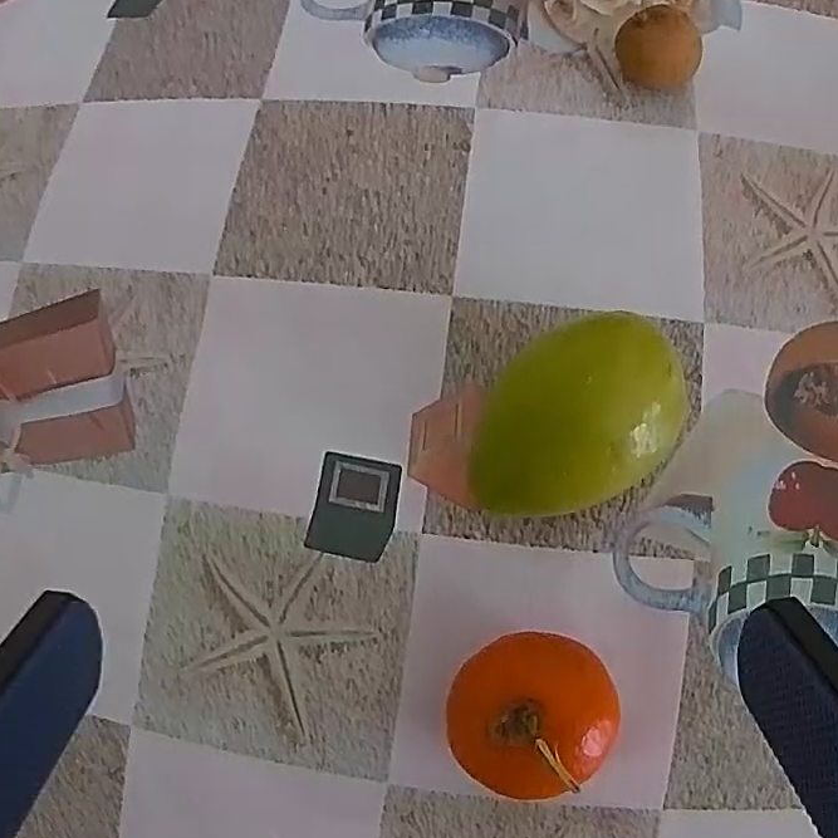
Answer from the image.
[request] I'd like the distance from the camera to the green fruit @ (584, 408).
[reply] 15.5 centimetres
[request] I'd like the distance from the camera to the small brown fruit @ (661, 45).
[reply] 20.0 centimetres
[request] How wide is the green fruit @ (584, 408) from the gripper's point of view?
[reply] 5.0 centimetres
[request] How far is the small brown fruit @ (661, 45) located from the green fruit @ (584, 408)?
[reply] 11.6 centimetres
